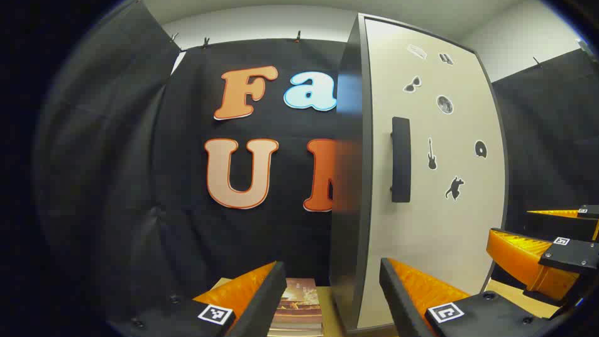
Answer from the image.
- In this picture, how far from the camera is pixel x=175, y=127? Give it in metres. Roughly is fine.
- 0.78 metres
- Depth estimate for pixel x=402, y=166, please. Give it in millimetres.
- 274 millimetres
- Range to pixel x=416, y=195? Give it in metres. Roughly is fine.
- 0.28 metres
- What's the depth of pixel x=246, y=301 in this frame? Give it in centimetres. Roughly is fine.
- 9 centimetres
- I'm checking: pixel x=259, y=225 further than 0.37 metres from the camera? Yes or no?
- yes
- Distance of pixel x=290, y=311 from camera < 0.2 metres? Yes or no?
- no
